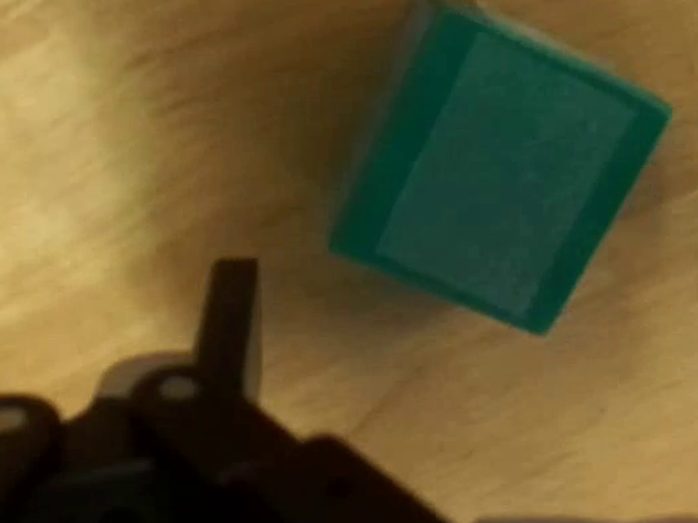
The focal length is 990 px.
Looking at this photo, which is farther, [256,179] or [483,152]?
[256,179]

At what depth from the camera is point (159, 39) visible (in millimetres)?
163

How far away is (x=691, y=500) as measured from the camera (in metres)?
0.20

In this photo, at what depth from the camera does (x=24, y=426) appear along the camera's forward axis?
107 mm

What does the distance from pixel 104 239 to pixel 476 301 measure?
0.227 ft

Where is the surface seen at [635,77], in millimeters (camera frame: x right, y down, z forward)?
(49, -31, 168)

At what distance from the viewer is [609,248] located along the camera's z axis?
7.04 inches

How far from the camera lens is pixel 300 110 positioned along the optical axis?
0.17 meters

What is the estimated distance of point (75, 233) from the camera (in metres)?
0.18

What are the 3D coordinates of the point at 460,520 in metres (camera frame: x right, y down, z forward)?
(0.022, 0.052, 0.200)

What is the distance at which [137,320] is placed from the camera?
18.3 cm

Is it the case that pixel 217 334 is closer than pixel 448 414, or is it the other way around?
pixel 217 334

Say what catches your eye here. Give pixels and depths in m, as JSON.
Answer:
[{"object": "green cube", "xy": [503, 172], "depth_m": 0.142}]

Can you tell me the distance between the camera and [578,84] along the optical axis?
0.14 meters

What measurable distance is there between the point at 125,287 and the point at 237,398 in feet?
0.23

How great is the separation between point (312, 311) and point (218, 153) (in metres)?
0.03

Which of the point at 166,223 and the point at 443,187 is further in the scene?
the point at 166,223

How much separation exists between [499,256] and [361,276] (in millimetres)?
39
